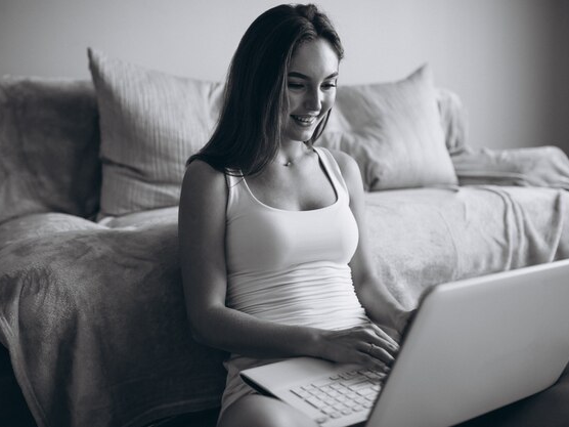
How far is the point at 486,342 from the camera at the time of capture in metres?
0.69

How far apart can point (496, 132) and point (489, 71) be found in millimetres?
313

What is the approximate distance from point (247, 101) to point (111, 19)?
1.27 meters

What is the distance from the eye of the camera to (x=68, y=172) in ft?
6.13

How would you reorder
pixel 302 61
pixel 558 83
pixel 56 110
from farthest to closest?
1. pixel 558 83
2. pixel 56 110
3. pixel 302 61

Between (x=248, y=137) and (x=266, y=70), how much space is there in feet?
0.39

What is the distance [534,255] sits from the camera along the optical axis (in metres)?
1.97

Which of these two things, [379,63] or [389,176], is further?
[379,63]

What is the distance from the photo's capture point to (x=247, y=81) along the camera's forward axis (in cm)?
111

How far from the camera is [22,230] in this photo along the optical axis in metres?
1.52

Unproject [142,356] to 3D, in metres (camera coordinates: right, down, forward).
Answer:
(-0.26, 0.26, 1.18)

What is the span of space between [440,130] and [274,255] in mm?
1515

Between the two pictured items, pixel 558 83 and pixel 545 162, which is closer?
pixel 545 162

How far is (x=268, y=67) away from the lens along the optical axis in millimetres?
1091

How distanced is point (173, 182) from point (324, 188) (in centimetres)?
76

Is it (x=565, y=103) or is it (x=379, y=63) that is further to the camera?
(x=565, y=103)

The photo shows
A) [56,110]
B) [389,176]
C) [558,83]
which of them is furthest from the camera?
[558,83]

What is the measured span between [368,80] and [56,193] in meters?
1.50

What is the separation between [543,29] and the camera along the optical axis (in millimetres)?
3358

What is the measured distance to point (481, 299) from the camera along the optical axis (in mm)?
636

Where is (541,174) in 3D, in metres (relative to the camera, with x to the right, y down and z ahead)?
(0.93, -0.14, 2.34)

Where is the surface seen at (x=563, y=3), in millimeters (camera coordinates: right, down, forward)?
(1454, -1094, 3382)

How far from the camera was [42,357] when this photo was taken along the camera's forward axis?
43.0 inches
